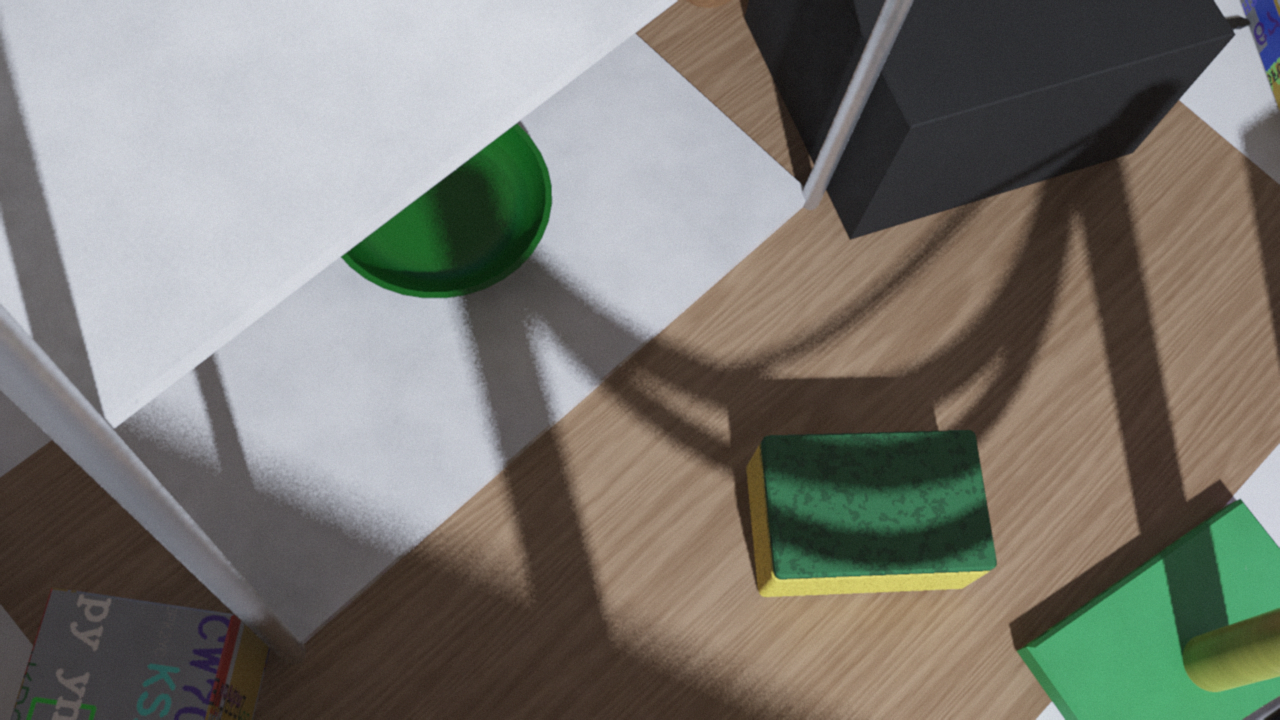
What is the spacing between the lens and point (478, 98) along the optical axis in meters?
0.29

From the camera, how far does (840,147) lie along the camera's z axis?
54.5cm

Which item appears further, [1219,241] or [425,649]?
[1219,241]

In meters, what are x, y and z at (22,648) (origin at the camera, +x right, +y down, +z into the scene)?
(-0.238, 0.111, 0.490)

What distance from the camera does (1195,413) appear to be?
57.6 centimetres

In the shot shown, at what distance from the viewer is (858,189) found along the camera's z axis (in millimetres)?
566

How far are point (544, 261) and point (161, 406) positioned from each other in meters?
0.17

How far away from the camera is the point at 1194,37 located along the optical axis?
0.53m

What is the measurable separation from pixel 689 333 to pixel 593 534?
0.10 meters

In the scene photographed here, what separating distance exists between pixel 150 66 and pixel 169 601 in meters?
0.28

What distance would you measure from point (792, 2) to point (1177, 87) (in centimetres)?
17.6

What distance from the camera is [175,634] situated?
0.43 metres

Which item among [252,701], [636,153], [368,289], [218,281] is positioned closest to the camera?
[218,281]

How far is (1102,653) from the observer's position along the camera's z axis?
0.51m

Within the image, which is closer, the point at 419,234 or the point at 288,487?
the point at 288,487

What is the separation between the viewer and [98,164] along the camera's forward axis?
27.3 centimetres

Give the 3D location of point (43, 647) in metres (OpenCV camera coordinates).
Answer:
(-0.198, 0.096, 0.422)

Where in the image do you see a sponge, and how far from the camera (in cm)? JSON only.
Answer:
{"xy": [868, 512], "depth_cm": 50.1}
